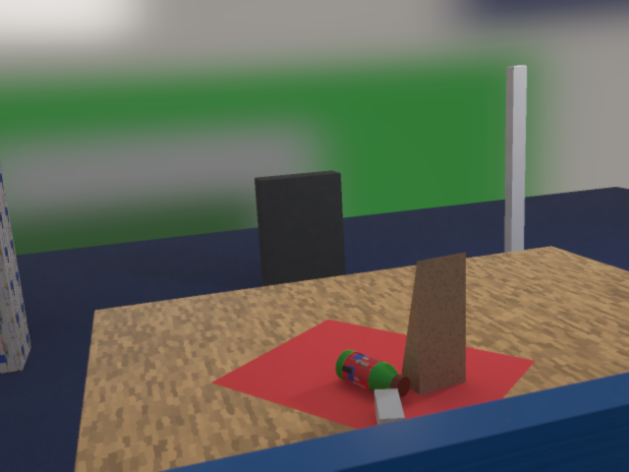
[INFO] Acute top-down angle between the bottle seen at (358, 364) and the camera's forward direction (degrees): 41°
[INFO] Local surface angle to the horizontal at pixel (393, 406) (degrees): 0°
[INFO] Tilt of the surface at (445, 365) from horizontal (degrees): 90°
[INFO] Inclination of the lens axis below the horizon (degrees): 13°
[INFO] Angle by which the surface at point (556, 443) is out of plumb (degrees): 0°
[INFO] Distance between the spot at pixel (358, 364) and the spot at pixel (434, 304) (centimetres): 15 centimetres
